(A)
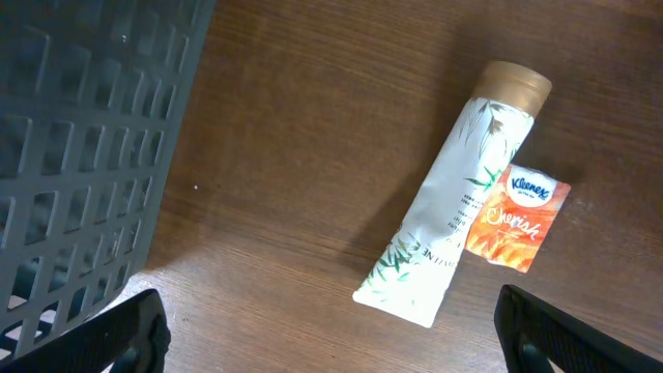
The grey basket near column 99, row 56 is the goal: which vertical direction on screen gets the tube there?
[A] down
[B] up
[B] up
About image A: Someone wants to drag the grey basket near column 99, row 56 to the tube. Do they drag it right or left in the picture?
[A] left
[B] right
[B] right
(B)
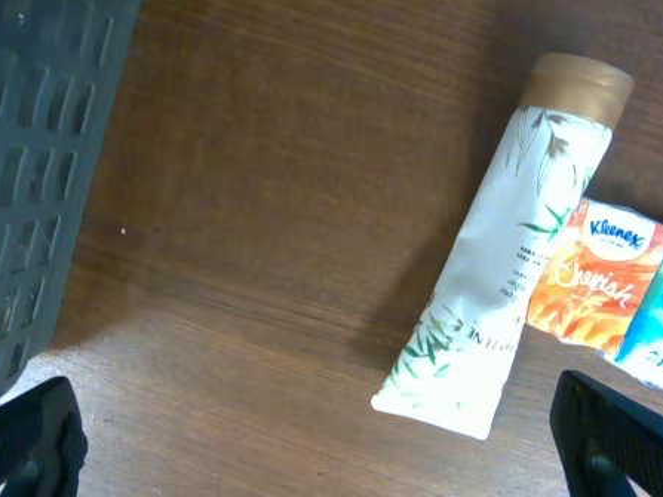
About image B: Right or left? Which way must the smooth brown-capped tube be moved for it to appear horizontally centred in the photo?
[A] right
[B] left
[B] left
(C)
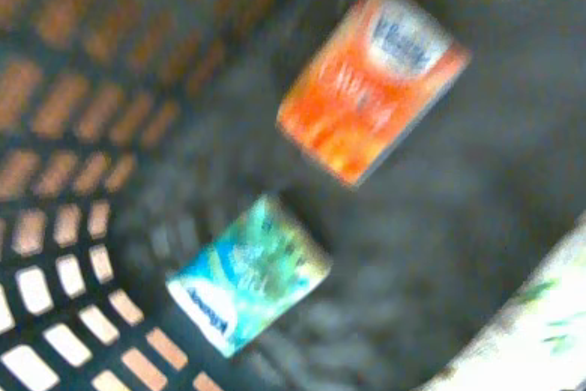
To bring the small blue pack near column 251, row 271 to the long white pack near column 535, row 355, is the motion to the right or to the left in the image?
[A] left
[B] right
[B] right
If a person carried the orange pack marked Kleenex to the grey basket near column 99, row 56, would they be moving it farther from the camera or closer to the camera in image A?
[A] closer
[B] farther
[A] closer
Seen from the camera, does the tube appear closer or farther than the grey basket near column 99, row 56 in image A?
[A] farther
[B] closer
[A] farther
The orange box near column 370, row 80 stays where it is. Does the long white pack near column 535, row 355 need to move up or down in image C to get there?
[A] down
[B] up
[B] up
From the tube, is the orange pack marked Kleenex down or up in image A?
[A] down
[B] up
[B] up
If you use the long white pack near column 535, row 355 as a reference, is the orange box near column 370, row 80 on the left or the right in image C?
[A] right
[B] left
[B] left
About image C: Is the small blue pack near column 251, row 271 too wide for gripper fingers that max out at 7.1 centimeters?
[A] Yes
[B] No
[B] No
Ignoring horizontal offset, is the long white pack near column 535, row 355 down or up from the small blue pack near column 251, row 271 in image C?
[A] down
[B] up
[A] down
